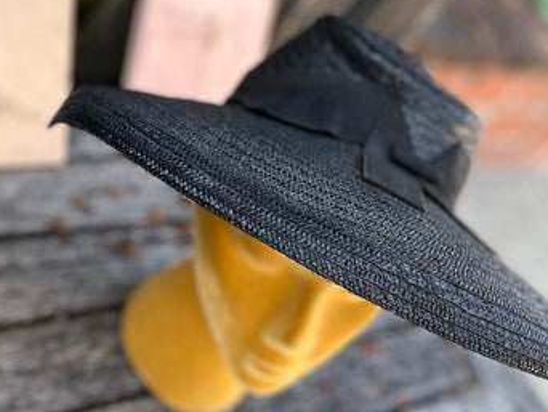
What depth would a depth sensor at the camera report for the black straw hat? No need to be exact. Say it as you would aloud.
Answer:
ninety-nine centimetres
Which one is closer up, the hat crown near (369, 106) or the pink cardboard box near (197, 32)?
Answer:
the hat crown
Where along the depth axis is the yellow mannequin head, counting from the camera? No need to be exact. Say it as you would aloud.
Answer:
one hundred fourteen centimetres
Checking: how far is the point at (20, 220) from my camera right now? No need to be exact. Say it as you would aloud.
Answer:
one hundred thirty-six centimetres
Camera-to-point at (175, 331) range? No need to be exact. Say it as you would aloud.
Answer:
one hundred twenty-four centimetres
Is it more than 200 centimetres from the camera to the point at (138, 220)? Yes or no?
Answer:
no
How far is the point at (452, 406) from me, looking through this camera? No need to be exact. Say it as you would aloud.
Answer:
one hundred fifty centimetres
Please estimate how far the yellow mannequin head near (234, 321) lies from the hat crown near (369, 106). No need to be exact. Say it as you would aloud.
Answer:
twenty centimetres
